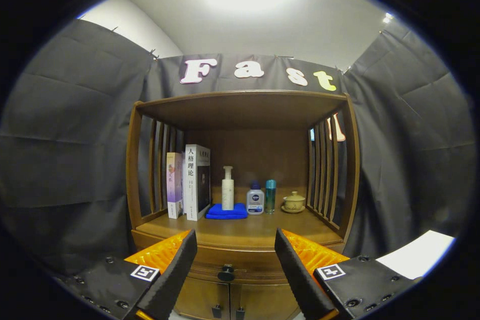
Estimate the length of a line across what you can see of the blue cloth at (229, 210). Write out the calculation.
Real size: about 12.6 cm
Opposite edges: (208, 210), (246, 210)
Apparent size = 246 - 208 = 38 px
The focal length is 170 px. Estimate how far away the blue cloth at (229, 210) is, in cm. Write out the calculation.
Distance from the camera = focal length * real size / apparent size = 170 * 12.6 / 38 = 56.4 cm
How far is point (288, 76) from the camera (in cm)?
91.6
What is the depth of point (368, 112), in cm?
80.2
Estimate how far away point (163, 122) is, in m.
0.544
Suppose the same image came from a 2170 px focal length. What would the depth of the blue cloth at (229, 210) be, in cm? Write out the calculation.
Distance from the camera = focal length * real size / apparent size = 2170 * 12.6 / 38 = 719.5 cm
